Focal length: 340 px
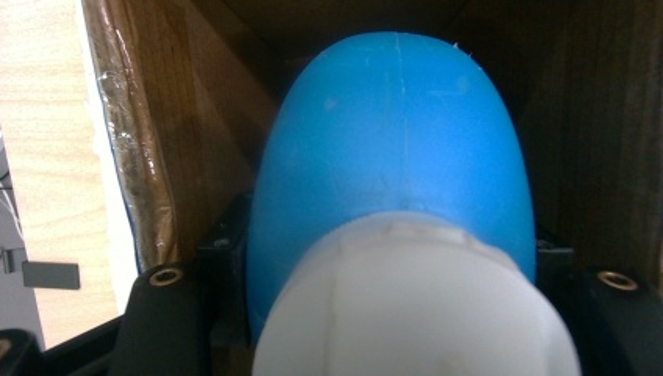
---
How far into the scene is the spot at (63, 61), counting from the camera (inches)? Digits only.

9.4

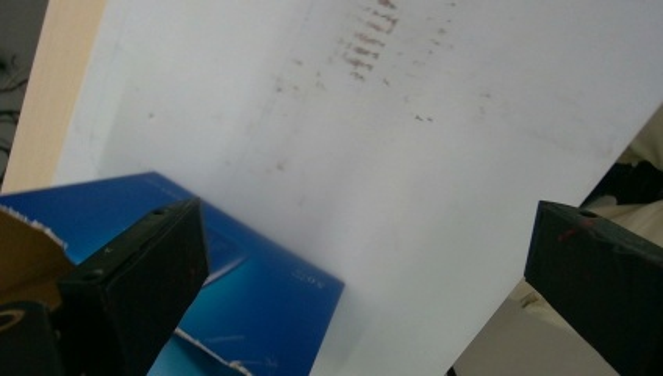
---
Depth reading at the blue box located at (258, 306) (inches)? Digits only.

10.3

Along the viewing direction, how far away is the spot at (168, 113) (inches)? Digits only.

14.3

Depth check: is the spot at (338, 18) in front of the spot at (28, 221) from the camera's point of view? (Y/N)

N

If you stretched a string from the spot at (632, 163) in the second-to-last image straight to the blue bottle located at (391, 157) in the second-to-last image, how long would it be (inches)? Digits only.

2.0

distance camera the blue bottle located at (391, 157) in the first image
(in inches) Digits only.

2.9

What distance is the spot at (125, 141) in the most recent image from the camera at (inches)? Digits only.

14.8

